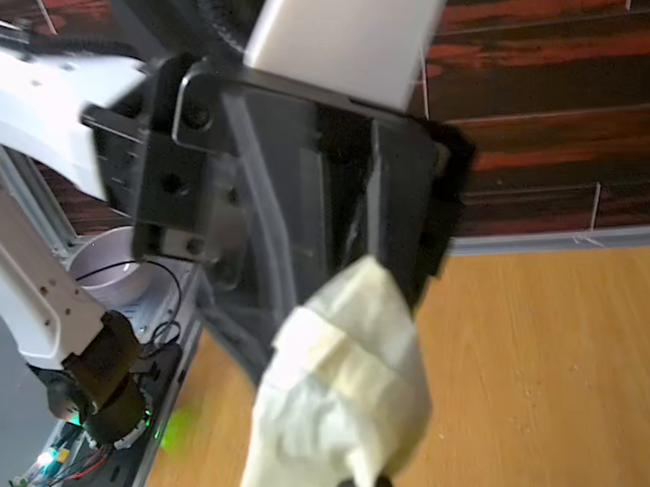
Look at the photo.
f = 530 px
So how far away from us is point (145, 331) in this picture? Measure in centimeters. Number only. 70.7
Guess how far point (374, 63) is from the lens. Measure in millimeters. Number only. 149
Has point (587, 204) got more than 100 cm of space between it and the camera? no
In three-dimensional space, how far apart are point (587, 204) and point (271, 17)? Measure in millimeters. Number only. 691
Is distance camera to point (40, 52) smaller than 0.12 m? no
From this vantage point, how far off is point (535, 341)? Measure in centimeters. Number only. 58.7
